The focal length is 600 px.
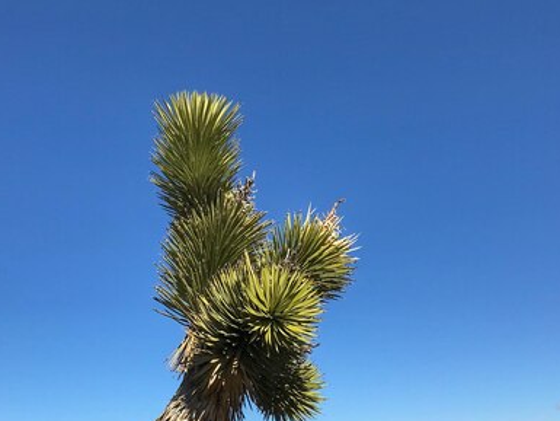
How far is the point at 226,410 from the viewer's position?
18.2ft

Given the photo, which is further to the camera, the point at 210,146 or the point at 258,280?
the point at 210,146

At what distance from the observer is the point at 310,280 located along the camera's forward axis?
603 cm

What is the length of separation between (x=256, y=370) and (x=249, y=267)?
3.14ft

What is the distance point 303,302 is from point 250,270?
1.82 feet

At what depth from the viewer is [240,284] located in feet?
17.5

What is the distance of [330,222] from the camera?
6.52m

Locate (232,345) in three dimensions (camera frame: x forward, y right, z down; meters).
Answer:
(5.38, -0.44, 1.24)

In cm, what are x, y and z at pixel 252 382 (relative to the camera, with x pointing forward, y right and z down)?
(560, -26, 163)

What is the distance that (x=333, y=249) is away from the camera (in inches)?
250

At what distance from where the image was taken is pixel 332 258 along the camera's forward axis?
248 inches

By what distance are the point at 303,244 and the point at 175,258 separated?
1305mm

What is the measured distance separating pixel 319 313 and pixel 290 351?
0.44m

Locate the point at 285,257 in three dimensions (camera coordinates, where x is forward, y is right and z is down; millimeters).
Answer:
(6089, 52, 479)

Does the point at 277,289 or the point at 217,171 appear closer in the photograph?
the point at 277,289

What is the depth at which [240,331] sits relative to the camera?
5333mm

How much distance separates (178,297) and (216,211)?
93 cm

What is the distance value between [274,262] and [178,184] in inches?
56.6

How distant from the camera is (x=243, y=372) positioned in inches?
214

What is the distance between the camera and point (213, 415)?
5.38 metres
